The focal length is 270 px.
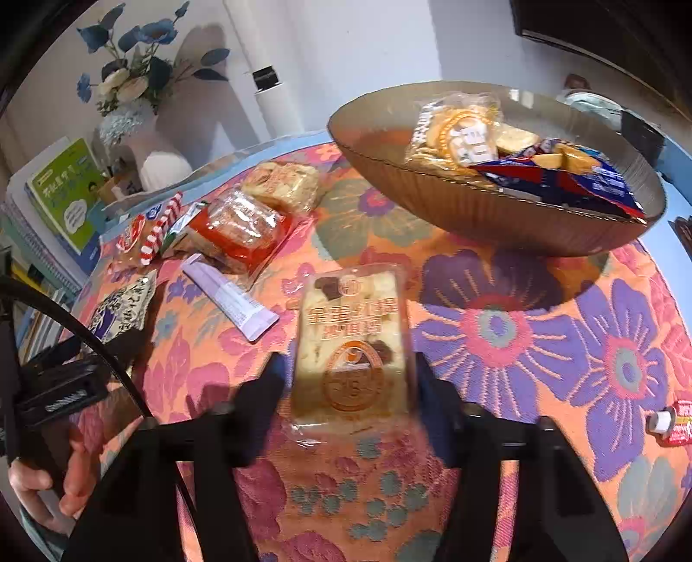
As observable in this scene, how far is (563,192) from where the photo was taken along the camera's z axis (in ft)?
0.278

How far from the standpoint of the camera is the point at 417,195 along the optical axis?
4.21 inches

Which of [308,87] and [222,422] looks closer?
[222,422]

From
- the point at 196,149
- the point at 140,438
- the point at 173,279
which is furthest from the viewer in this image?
the point at 196,149

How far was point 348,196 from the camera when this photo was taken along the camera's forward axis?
8.88 inches

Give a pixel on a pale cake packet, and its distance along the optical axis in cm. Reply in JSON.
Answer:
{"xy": [283, 184], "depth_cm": 21.1}

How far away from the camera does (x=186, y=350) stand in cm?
16.6

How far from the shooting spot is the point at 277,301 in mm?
174

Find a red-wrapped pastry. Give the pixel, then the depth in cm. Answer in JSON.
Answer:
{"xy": [242, 229], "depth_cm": 18.3}

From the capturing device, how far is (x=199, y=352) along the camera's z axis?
0.531 ft

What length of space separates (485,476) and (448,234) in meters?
0.147

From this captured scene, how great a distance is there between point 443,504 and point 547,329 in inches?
3.90

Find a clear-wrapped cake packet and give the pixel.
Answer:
[353, 342]

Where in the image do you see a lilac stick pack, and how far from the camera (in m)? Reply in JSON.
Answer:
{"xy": [229, 296], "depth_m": 0.177}

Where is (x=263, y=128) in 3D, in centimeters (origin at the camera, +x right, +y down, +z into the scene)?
(-13.5, -26.8, 37.3)

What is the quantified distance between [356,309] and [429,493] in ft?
0.290

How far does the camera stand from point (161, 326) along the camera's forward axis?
189 millimetres

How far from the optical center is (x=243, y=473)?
4.17 inches

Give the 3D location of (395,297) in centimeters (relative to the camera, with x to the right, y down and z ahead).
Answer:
(2.2, 0.4, 11.2)

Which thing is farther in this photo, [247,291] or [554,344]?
[247,291]

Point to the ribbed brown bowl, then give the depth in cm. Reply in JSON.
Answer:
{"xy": [498, 216], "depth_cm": 8.8}

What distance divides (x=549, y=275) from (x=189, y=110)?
0.522 metres
